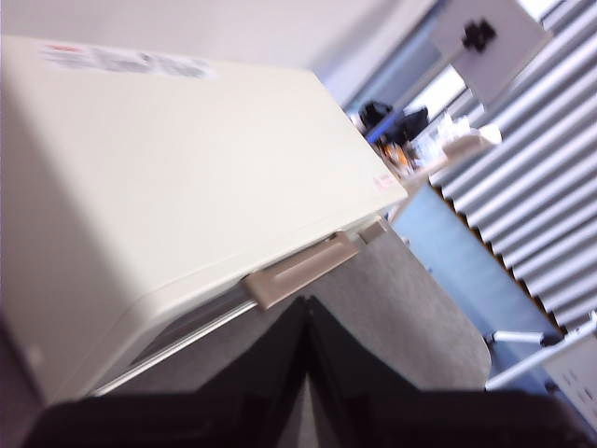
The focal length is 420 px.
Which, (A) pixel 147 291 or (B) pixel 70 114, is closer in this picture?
(A) pixel 147 291

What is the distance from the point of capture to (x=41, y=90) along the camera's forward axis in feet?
0.862

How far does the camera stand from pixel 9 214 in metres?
0.277

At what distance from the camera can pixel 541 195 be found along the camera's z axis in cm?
229.3

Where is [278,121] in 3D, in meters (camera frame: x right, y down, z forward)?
(-0.027, -0.101, 0.417)

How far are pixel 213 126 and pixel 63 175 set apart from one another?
0.442 feet

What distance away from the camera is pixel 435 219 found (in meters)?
2.585

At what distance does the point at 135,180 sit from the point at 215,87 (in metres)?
0.155

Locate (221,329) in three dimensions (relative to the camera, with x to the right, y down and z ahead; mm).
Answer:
(-96, 119, 484)

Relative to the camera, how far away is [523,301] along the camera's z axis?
250.4 centimetres

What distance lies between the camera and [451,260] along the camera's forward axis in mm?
2510

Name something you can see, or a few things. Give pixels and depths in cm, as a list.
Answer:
- beige handle (300, 271): 32.6 cm

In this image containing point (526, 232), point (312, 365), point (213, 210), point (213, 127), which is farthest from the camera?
point (526, 232)

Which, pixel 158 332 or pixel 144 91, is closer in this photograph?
pixel 158 332

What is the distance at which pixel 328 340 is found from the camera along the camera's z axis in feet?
0.324

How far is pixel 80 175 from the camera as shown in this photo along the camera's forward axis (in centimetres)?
24.4

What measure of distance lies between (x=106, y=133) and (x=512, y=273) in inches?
104.42

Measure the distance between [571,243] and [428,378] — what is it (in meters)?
2.065
